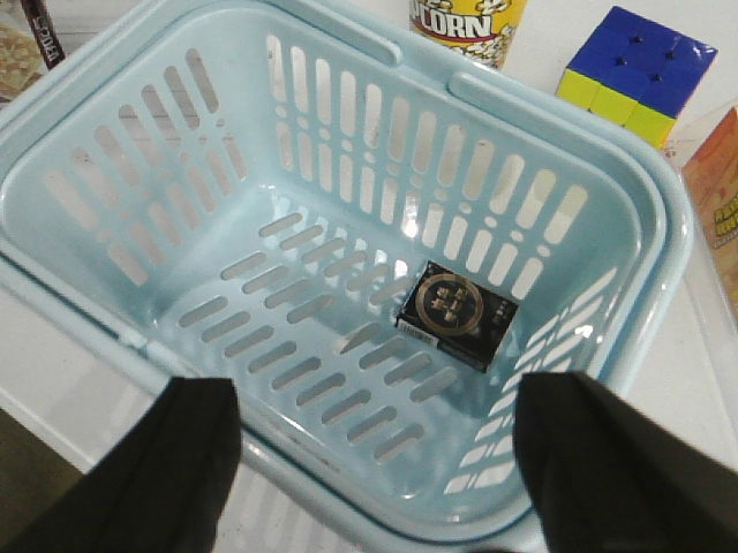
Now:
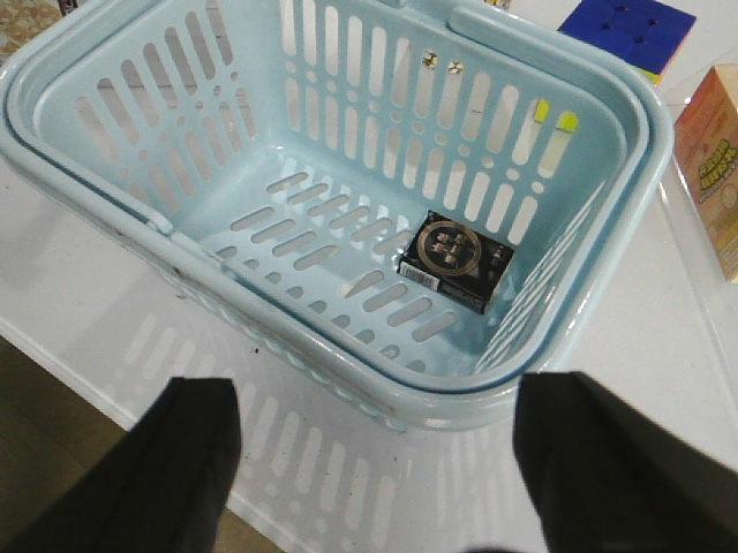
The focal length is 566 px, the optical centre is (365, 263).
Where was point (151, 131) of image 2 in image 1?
[132, 191]
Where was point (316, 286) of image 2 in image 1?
[310, 341]
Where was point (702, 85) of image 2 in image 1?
[721, 125]
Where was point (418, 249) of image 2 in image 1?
[416, 305]
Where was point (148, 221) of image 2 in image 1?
[120, 336]
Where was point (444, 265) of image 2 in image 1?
[444, 323]
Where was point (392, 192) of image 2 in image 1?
[390, 237]
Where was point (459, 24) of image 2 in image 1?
[460, 90]
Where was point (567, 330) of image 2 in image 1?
hidden
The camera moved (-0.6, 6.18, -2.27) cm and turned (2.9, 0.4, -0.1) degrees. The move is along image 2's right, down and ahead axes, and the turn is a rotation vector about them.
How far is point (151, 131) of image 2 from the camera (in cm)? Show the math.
In image 1: (132, 191)
Lens distortion: small
Without the rotation = (132, 191) rotated by (-2.9, -0.4, 0.1) degrees = (129, 219)
Disparity in y = 219 − 131 = 88 px
Pixels from centre = 219 − 263 = -44 px
Depth = (focal length × move down − pixels from centre × move ahead) / disparity = (566 × 6.18 − (-44) × (-2.27)) / 88 = (3497.88 − 99.88) / 88 = 3398 / 88 = 38.6 cm
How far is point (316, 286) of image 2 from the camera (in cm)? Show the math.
In image 1: (310, 341)
Lens distortion: small
Without the rotation = (310, 341) rotated by (-2.9, -0.4, 0.1) degrees = (305, 370)
Disparity in y = 370 − 286 = 84 px
Pixels from centre = 370 − 263 = 107 px
Depth = (focal length × move down − pixels from centre × move ahead) / disparity = (566 × 6.18 − 107 × (-2.27)) / 84 = (3497.88 − (-242.89)) / 84 = 3740.77 / 84 = 44.5 cm
